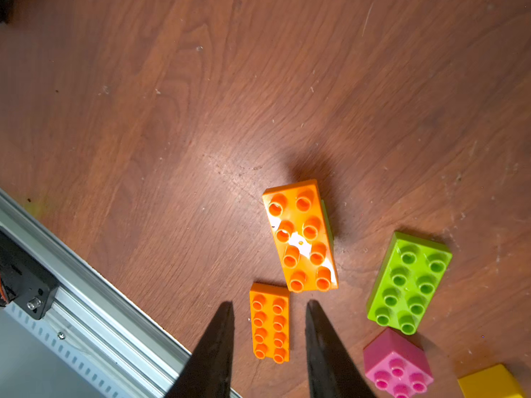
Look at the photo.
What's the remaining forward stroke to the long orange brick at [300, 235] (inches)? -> ~2.0 inches.
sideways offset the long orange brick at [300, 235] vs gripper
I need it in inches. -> Right by 0.6 inches.
